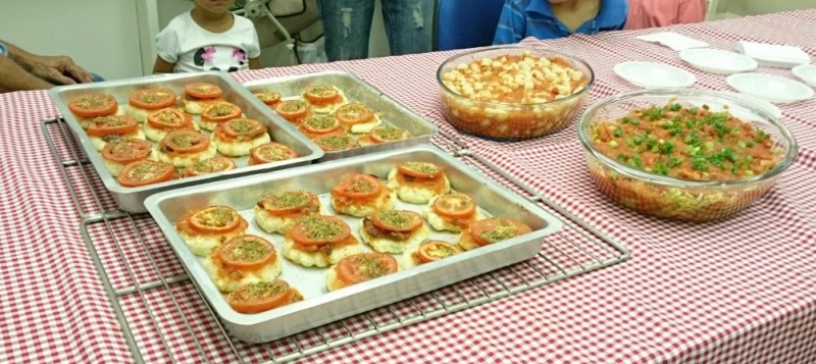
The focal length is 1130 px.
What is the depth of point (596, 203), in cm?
126.6
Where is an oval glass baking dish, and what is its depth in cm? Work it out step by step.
Pixel: (684, 152)
Endpoints: (580, 142), (793, 160)
Apparent size = √((793 - 580)² + (160 - 142)²) = 214 px
Real size ≈ 24.2 cm
Depth = focal length × real size / apparent size = 1130 × 24.2 / 214 = 127.8 cm
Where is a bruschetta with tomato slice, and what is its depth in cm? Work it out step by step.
Pixel: (319, 241)
Endpoints: (284, 244), (357, 240)
Apparent size = √((357 - 284)² + (244 - 240)²) = 73 px
Real size ≈ 7.3 cm
Depth = focal length × real size / apparent size = 1130 × 7.3 / 73 = 113.0 cm
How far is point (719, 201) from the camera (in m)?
1.213
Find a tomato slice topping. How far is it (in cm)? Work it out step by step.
Pixel: (262, 297)
Endpoints: (226, 301), (302, 296)
Apparent size = √((302 - 226)² + (301 - 296)²) = 76 px
Real size ≈ 6.8 cm
Depth = focal length × real size / apparent size = 1130 × 6.8 / 76 = 101.1 cm
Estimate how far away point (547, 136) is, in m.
1.451
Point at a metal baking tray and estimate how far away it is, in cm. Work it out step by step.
Pixel: (313, 277)
Endpoints: (175, 253), (561, 222)
Apparent size = √((561 - 175)² + (253 - 222)²) = 387 px
Real size ≈ 37.7 cm
Depth = focal length × real size / apparent size = 1130 × 37.7 / 387 = 110.1 cm
